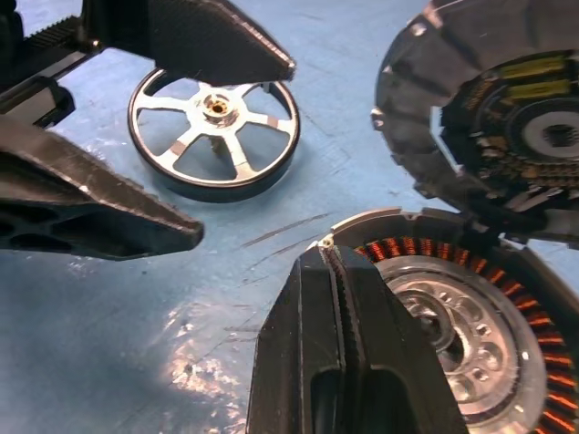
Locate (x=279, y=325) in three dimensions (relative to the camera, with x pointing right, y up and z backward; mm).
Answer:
(-2, -21, -68)

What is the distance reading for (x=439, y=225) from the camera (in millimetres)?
133

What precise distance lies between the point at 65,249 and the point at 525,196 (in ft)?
0.42

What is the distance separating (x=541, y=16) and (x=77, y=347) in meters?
0.16

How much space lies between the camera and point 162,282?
5.69 inches

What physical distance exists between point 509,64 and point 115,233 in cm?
9.4

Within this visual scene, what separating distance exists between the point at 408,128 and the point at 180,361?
108 millimetres

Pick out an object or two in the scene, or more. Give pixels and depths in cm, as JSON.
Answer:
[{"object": "shiny spoked rotor", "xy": [214, 133], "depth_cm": 17.1}]

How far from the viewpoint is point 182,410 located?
116 mm

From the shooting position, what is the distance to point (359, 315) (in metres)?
0.07

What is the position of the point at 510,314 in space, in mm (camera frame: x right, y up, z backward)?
(70, -31, -114)

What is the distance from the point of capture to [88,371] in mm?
121

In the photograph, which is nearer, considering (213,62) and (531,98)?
(531,98)

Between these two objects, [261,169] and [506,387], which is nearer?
[506,387]

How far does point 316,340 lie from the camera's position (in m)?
0.06

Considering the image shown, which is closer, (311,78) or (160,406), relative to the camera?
(160,406)

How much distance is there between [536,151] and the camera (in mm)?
95

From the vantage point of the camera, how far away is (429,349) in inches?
2.53
